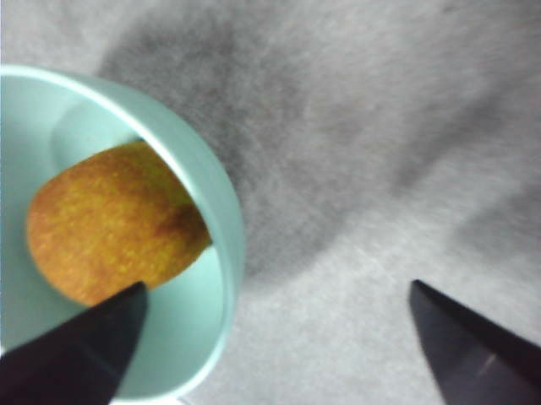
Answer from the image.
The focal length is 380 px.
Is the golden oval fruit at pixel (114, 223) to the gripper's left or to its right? I'm going with left.
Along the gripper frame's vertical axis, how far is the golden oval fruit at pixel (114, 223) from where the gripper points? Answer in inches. It's 0.8 inches up.
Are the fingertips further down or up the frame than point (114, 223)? The fingertips are further down in the frame.
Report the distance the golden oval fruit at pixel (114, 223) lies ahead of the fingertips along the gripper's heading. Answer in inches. About 0.4 inches.
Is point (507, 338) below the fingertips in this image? Yes.
